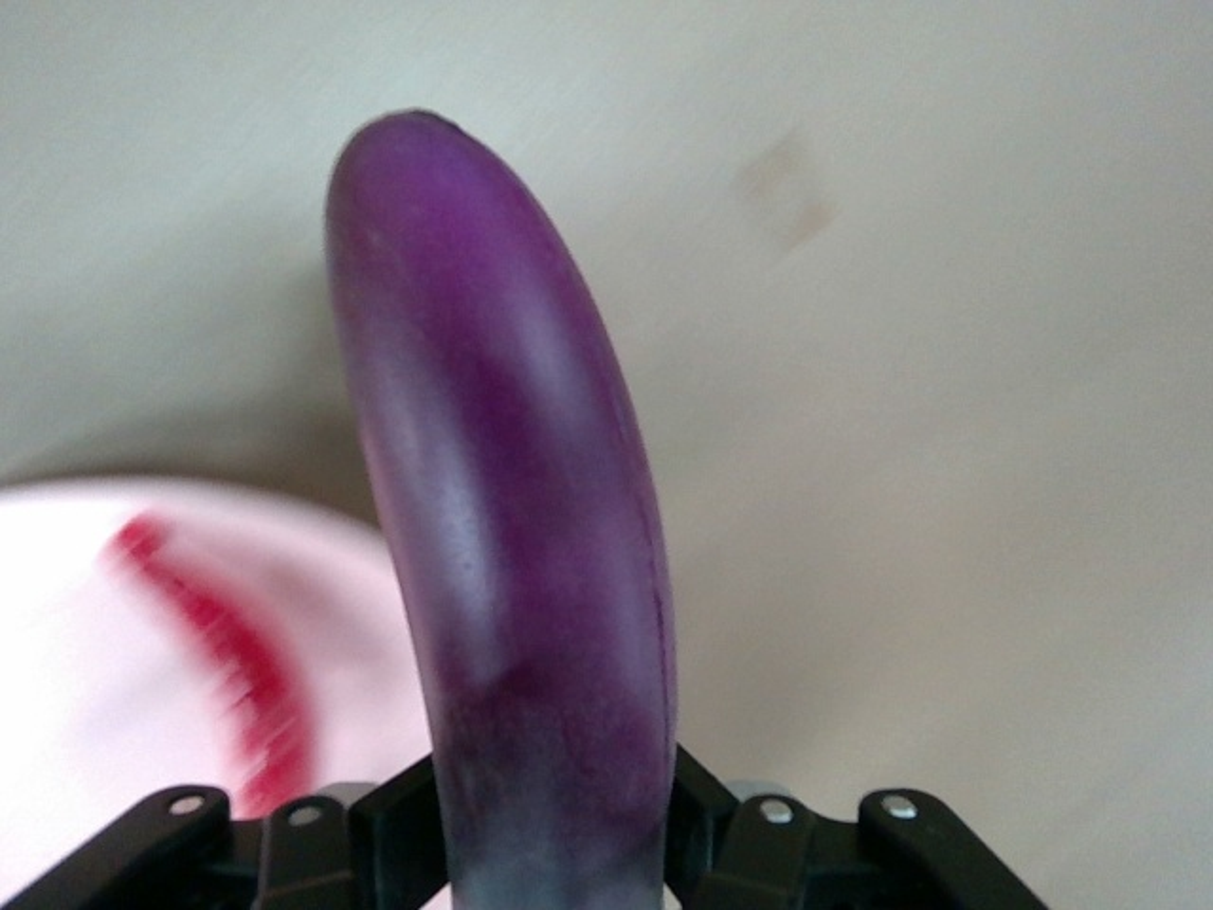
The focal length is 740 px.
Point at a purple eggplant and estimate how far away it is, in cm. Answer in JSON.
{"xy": [506, 463], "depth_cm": 9.3}
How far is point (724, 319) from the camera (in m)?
0.22
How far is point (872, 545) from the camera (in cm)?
25.3
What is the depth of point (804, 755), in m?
0.27
